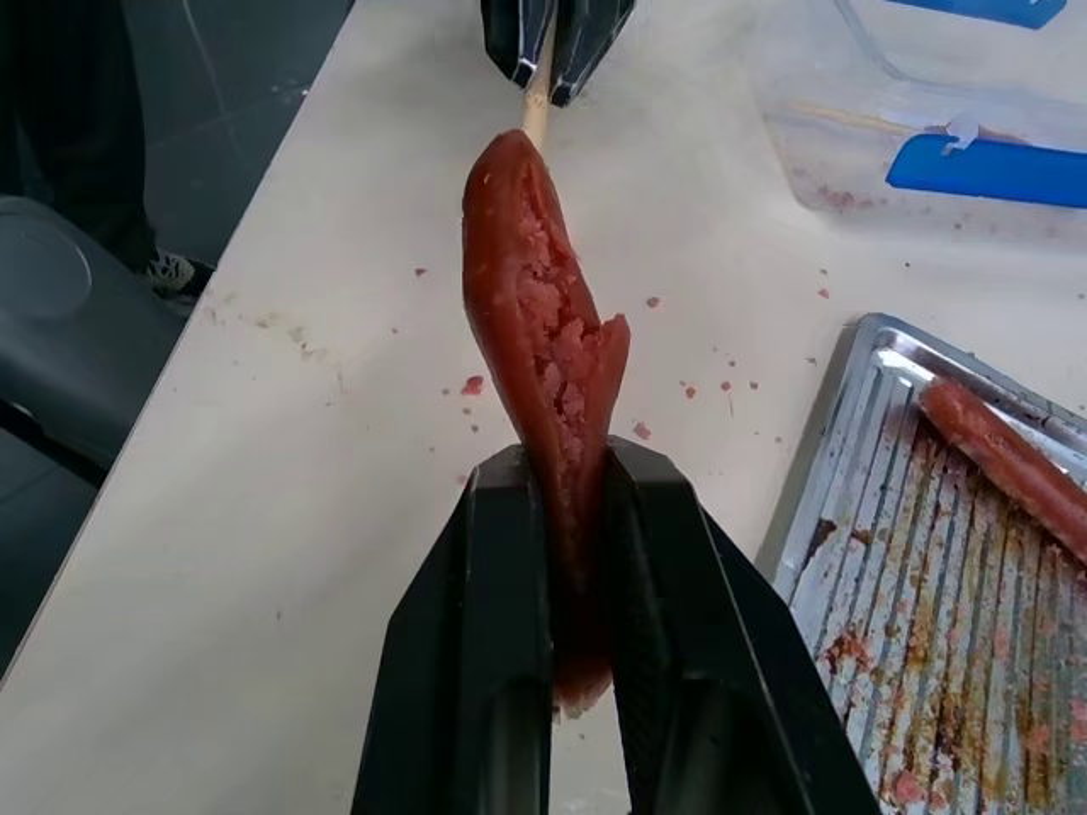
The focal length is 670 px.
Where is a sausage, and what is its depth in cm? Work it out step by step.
Pixel: (1006, 457)
Edge pixels: (996, 486), (1032, 446)
Size in pixels = sqrt((1032 - 996)^2 + (486 - 446)^2) = 54 px
Real size ≈ 1.8 cm
Distance = focal length * real size / size in pixels = 670 * 1.8 / 54 = 22.3 cm
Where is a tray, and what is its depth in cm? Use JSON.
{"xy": [938, 607], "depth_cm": 20.1}
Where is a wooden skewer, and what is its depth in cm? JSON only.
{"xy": [537, 94], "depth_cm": 13.1}
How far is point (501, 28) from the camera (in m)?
0.135
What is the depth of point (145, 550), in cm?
16.5
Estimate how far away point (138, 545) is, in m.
0.165
